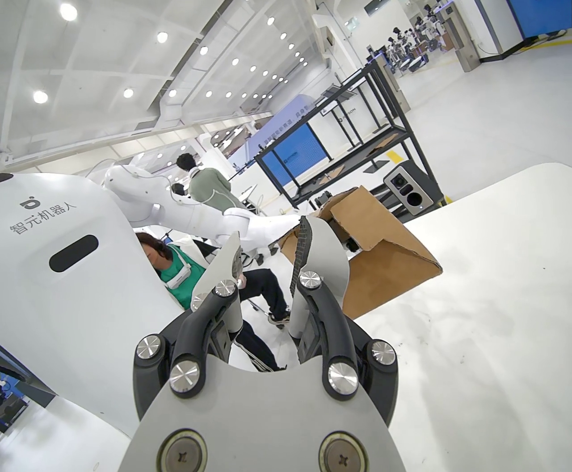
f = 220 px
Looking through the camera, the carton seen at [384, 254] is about 0.15 metres away.
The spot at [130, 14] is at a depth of 2.41 metres.
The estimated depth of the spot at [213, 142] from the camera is 5.48 metres.
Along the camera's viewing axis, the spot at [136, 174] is 0.48 metres out.
